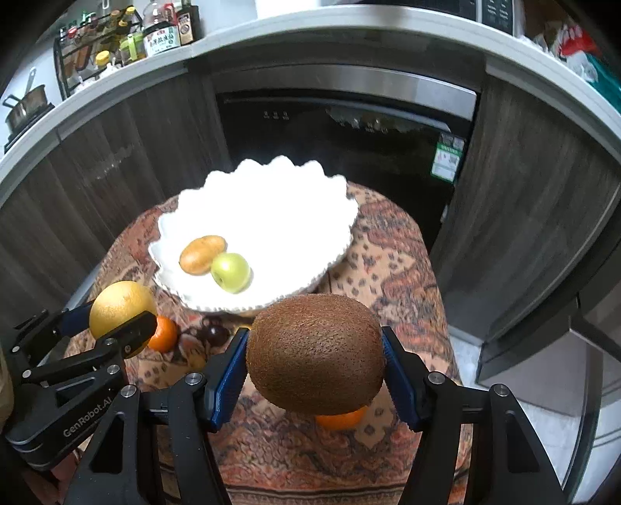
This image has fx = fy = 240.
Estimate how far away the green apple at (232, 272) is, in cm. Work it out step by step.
Real size ≈ 5.2 cm
Opposite edges: (218, 255), (245, 289)
Size in pixels = √((245 - 218)² + (289 - 255)²) = 43 px
Depth = focal length × real size / size in pixels = 240 × 5.2 / 43 = 29.0 cm
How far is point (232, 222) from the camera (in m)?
0.369
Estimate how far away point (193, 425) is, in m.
0.049
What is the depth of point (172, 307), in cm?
28.8
